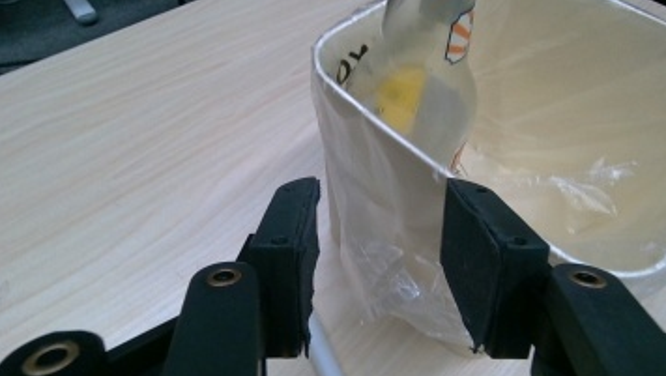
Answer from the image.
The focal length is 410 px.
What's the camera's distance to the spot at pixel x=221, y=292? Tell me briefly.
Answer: Looks like 6.7cm.
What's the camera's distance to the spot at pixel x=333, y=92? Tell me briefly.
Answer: Looks like 16.4cm.
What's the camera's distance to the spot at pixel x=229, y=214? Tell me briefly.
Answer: Looks like 29.8cm.
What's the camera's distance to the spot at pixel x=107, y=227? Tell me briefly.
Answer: Looks like 29.0cm.
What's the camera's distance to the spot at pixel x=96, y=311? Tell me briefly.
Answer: Looks like 25.6cm.
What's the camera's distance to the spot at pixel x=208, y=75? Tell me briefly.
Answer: Looks like 38.4cm.
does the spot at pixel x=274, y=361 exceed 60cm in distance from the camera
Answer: no
